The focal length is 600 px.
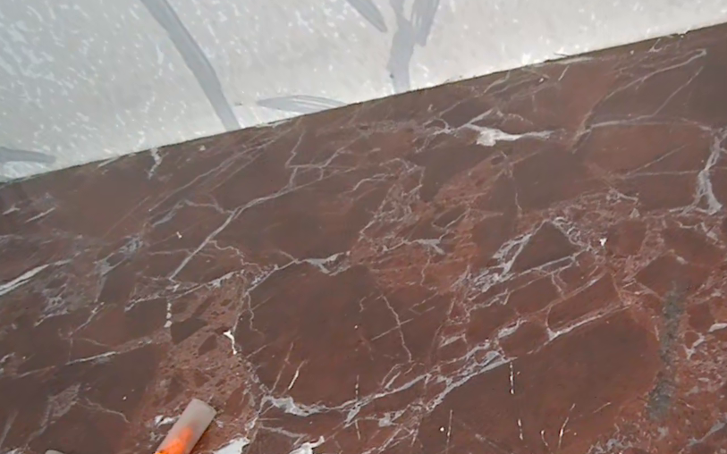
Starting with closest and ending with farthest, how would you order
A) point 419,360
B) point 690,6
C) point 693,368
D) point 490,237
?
point 693,368, point 419,360, point 490,237, point 690,6

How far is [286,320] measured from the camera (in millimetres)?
440

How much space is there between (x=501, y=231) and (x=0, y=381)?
0.39 metres

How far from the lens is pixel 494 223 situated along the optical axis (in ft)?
1.38

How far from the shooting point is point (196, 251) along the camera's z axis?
559 millimetres

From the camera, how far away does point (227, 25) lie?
0.69 meters

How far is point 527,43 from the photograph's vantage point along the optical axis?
0.60 metres

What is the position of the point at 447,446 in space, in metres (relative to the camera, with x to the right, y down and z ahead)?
(0.042, 0.106, 0.302)

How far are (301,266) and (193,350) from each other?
9.1cm

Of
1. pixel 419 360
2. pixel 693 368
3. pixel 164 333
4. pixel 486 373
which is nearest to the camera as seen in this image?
pixel 693 368

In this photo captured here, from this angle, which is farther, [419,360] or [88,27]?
[88,27]

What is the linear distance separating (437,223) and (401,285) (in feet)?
0.19

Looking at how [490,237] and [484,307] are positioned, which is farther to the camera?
[490,237]

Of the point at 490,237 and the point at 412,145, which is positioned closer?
the point at 490,237

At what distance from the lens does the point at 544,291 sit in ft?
1.15

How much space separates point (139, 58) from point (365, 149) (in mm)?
295

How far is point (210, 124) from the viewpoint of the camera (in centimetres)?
77.1

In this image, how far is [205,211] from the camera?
23.84 inches

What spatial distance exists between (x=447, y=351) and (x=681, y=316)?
136mm

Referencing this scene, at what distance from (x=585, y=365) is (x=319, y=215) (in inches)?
10.87

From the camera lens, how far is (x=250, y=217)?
0.56m

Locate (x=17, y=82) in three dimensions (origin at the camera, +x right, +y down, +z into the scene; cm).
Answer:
(-35.0, -13.1, 81.4)

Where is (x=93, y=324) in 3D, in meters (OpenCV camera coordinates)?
(-0.200, 0.078, 0.539)
